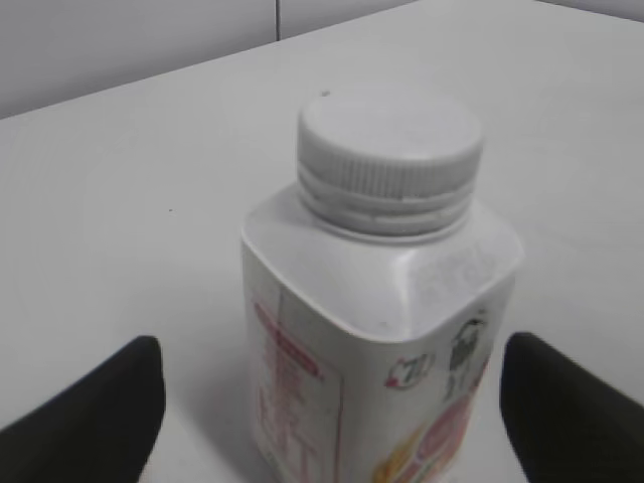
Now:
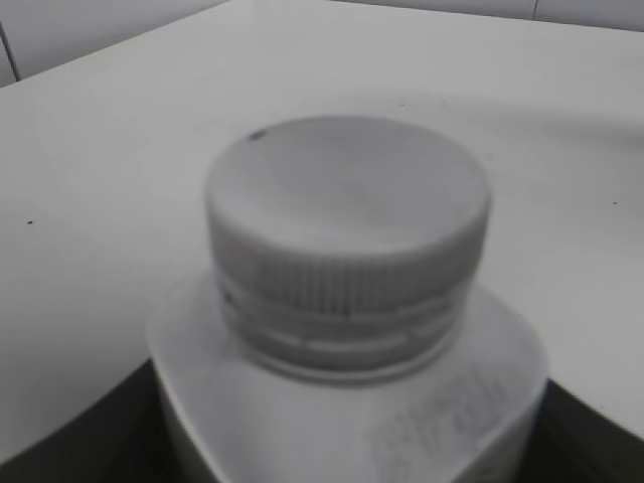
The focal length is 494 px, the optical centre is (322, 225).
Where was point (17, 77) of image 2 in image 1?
[277, 38]
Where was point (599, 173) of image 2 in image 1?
out of view
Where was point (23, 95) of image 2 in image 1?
[287, 51]
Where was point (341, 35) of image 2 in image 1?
[554, 37]
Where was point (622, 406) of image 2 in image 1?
out of view
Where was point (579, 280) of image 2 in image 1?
out of view
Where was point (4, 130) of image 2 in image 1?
[279, 75]
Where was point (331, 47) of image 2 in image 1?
[544, 46]
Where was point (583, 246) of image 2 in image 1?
out of view
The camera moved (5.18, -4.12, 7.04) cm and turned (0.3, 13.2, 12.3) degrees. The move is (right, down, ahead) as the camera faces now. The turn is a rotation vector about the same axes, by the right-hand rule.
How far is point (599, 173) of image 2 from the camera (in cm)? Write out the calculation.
Match in image 1: out of view, so can't triangulate
Depth ≈ 28.8 cm
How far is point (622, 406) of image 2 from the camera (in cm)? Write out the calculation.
Match in image 1: out of view, so can't triangulate
Depth ≈ 16.6 cm
